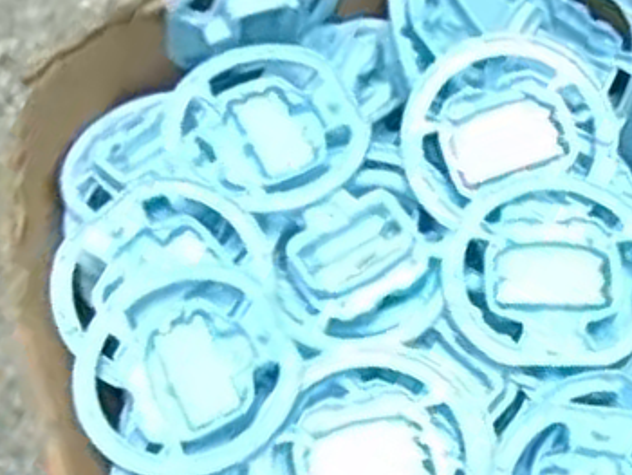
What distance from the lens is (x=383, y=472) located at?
56.9 cm

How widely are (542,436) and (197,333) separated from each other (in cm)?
17.0

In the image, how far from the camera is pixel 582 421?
0.575 metres

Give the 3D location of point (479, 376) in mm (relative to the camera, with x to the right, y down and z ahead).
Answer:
(78, 67, 592)

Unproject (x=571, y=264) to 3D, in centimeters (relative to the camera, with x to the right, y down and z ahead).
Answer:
(12.5, 1.3, 60.5)

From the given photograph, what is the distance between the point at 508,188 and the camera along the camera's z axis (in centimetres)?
62.6

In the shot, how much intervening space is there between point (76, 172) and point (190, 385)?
0.523ft

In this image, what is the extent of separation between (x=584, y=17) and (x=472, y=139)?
9.9 centimetres

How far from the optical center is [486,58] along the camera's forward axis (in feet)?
2.113

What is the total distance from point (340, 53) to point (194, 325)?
17.4 centimetres

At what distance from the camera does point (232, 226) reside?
2.041 ft

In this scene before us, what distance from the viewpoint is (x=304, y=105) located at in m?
0.670

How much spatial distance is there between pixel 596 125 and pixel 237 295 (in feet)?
0.671

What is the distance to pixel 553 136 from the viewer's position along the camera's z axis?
0.635 metres

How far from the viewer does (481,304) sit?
60.0 cm

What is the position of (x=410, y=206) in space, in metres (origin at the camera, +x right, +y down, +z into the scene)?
(0.048, -0.015, 0.629)

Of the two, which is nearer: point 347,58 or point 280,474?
point 280,474

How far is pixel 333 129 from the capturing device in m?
0.660

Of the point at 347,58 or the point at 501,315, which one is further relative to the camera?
the point at 347,58

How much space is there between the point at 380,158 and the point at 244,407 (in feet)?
0.508

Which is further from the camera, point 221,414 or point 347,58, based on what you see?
point 347,58
